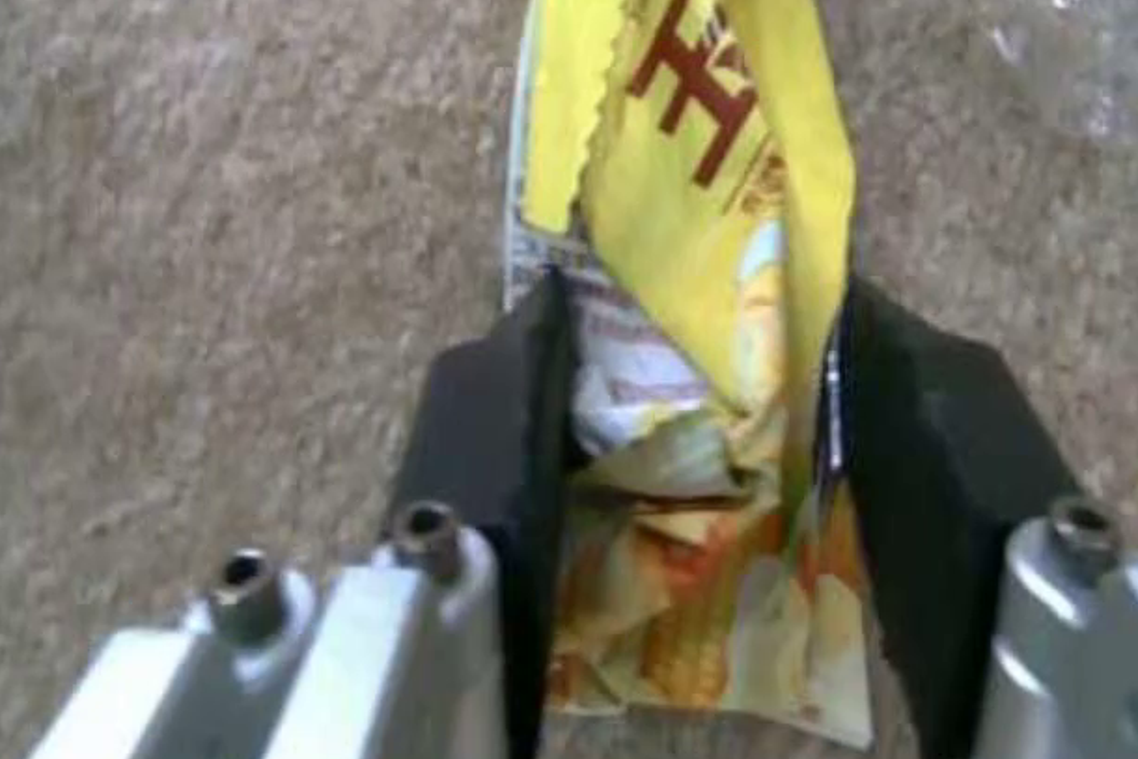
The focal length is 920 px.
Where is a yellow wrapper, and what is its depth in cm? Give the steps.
Pixel: (681, 151)
Opposite edges: (509, 250), (846, 239)
Size in the image = √((846 - 509)² + (250 - 239)²) = 337 px
Actual size ≈ 5.0 cm
Distance = focal length · actual size / size in the image = 920 · 5.0 / 337 = 13.6 cm
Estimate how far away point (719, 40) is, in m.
0.131
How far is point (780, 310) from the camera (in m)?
0.129
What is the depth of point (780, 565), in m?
0.129
